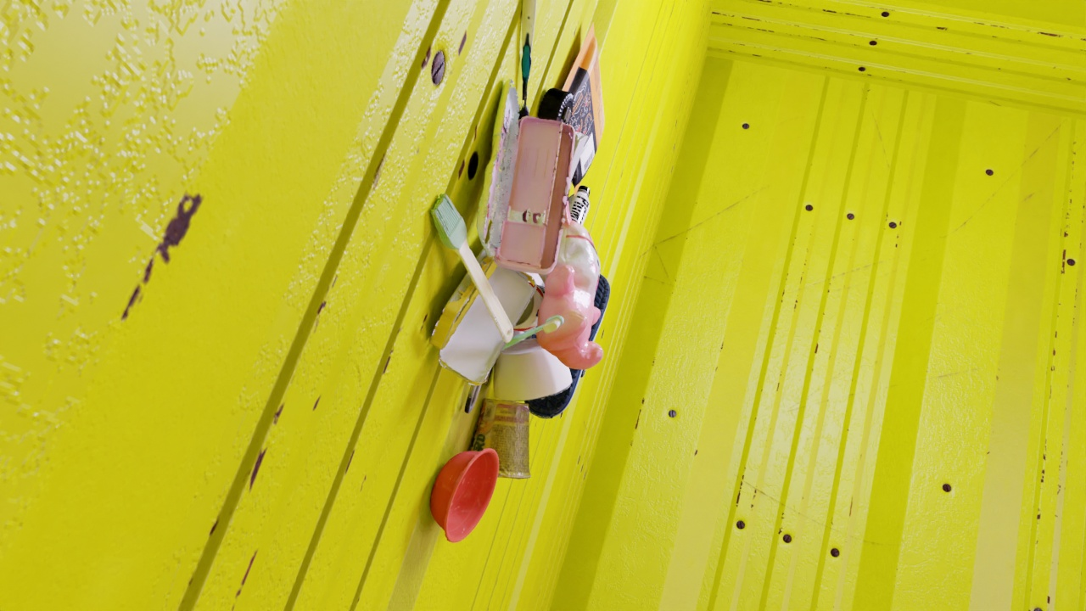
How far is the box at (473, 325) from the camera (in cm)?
91.7
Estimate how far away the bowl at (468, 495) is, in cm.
102.7
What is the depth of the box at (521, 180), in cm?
88.7
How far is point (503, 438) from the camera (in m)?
1.085
